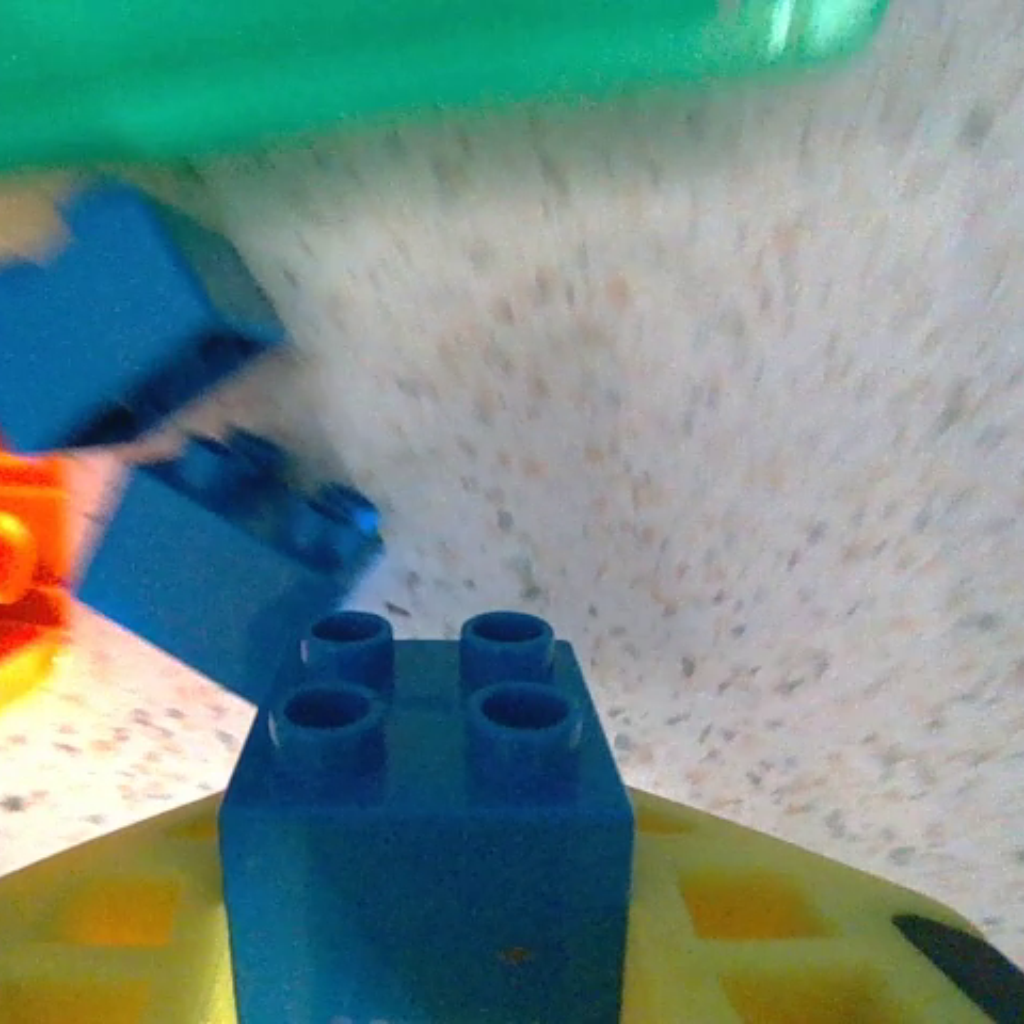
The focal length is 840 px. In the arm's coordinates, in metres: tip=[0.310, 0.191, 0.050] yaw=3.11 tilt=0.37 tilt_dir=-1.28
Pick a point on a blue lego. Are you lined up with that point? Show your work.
Blue lego: pixel (423, 792)
Going straight down, the gripper lands at: (427, 830)
Gap right in the image: about 0.002 m
Gap up in the image: about 0.016 m
Image right, in the arm's axes = (cos(yaw), sin(yaw)) = (cos(3.11), sin(3.11)) = (-1.000, 0.032)
Image up, in the arm's axes = (-sin(yaw), cos(yaw)) = (-0.032, -1.000)
Move = gap right * image right + gap up * image up = 0.002 * (-1.000, 0.032) + 0.016 * (-0.032, -1.000) = (-0.003, -0.016) m
Goal = tip + move = (0.310, 0.191) + (-0.003, -0.016) = (0.307, 0.175) m
Distance to move = sqrt((-0.003)^2 + (-0.016)^2) = 0.016 m
Lined up (within 0.02 m)? 0.016 < 0.02, so yes
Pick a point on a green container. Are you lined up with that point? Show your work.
Green container: pixel (308, 73)
Going straight down, the gripper lands at: (427, 830)
Gap right in the image: about -0.012 m
Gap up in the image: about 0.082 m
Image right, in the arm's axes = (cos(yaw), sin(yaw)) = (cos(3.11), sin(3.11)) = (-1.000, 0.032)
Image up, in the arm's axes = (-sin(yaw), cos(yaw)) = (-0.032, -1.000)
Move = gap right * image right + gap up * image up = -0.012 * (-1.000, 0.032) + 0.082 * (-0.032, -1.000) = (0.009, -0.082) m
Goal = tip + move = (0.310, 0.191) + (0.009, -0.082) = (0.319, 0.109) m
Distance to move = sqrt(0.009^2 + (-0.082)^2) = 0.082 m
Lined up (within 0.02 m)? 0.082 >= 0.02, so no
